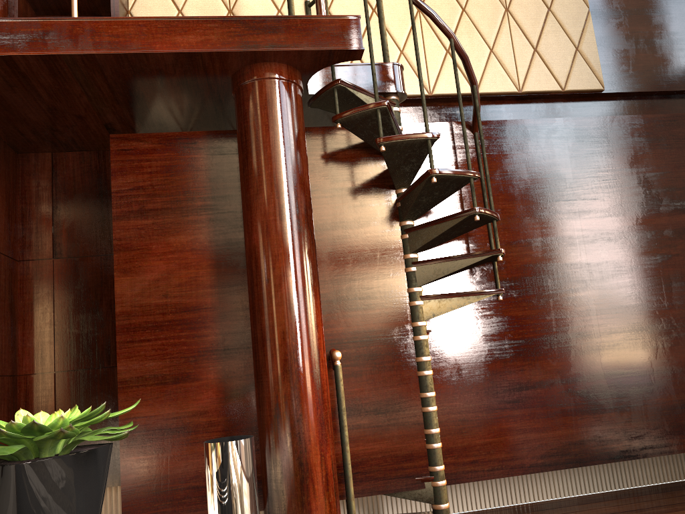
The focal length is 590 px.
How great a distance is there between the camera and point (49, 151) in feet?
10.9

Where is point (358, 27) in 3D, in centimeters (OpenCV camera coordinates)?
(7, -100, 259)

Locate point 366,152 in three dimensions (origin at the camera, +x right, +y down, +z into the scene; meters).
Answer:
(0.12, -0.53, 3.00)

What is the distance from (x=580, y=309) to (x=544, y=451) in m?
0.73

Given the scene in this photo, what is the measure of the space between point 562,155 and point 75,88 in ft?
7.97

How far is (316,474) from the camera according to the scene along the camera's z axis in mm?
2320

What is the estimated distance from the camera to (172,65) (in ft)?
8.35

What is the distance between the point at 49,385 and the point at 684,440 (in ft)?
10.7

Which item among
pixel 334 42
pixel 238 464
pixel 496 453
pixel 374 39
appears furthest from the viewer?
pixel 374 39

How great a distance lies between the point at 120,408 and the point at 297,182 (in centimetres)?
126

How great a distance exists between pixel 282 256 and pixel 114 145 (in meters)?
1.06

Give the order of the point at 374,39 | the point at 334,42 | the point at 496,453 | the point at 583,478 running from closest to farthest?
1. the point at 334,42
2. the point at 496,453
3. the point at 583,478
4. the point at 374,39

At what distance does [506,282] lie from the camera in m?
2.98

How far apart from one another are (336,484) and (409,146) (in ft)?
4.84

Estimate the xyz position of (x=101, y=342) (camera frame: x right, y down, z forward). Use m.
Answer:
(-1.29, 0.46, 3.18)

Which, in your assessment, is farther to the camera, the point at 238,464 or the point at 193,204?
the point at 193,204

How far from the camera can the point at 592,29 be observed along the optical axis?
13.1ft

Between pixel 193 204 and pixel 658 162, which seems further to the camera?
pixel 658 162

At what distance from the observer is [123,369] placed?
265 cm

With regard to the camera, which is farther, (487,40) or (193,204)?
(487,40)

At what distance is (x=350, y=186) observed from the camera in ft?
9.71

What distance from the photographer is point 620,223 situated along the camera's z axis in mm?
3134

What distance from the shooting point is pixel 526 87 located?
385cm
